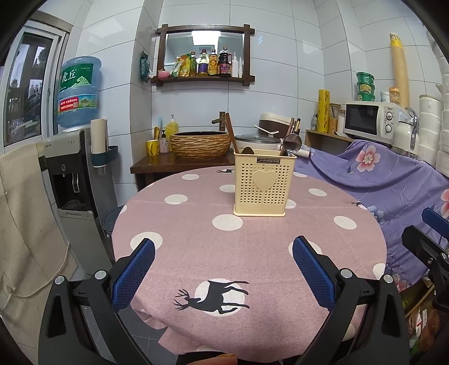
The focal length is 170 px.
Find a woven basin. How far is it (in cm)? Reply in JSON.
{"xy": [199, 144], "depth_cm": 88.6}
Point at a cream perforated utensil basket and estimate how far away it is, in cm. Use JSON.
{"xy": [262, 187], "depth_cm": 39.2}
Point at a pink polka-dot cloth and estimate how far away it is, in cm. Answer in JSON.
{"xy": [196, 233], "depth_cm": 35.8}
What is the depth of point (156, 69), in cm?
101.6
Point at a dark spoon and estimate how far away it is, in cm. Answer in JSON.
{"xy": [247, 150], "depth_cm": 39.3}
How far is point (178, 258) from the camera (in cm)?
28.5
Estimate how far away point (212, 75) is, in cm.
104.6
